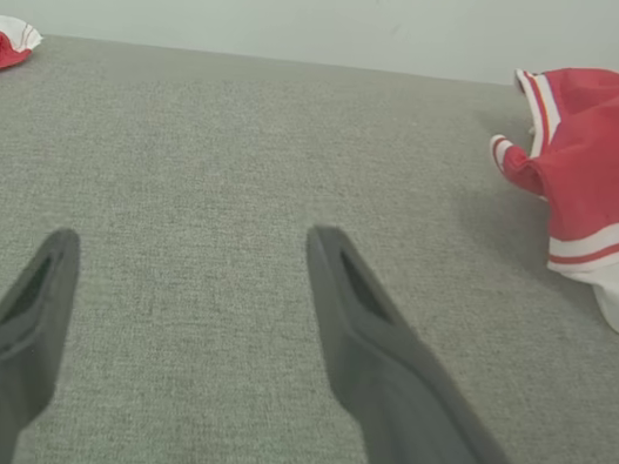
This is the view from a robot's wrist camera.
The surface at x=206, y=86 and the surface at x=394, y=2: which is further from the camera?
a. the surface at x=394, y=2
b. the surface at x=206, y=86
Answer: a
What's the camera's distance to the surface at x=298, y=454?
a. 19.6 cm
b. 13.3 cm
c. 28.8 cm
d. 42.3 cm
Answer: a
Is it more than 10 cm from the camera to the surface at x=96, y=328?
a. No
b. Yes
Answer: b
